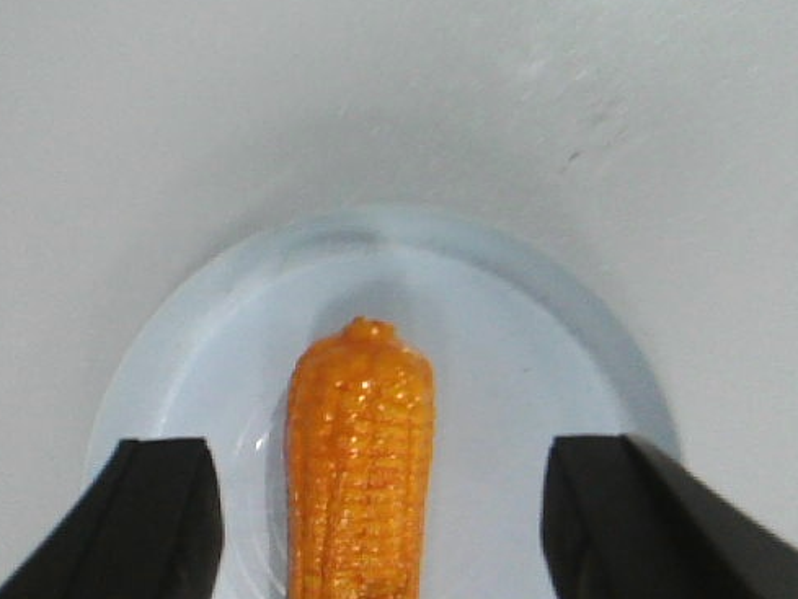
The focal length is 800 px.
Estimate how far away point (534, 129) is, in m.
0.255
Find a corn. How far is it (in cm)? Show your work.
Pixel: (361, 415)
Opposite edges: (289, 505), (423, 505)
Apparent size = 423 - 289 = 134 px
Physical size: about 3.7 cm
Distance from the camera = focal length * physical size / apparent size = 800 * 3.7 / 134 = 22.1 cm
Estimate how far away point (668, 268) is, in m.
0.253
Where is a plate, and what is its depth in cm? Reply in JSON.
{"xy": [536, 363], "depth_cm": 25.4}
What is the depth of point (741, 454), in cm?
25.3
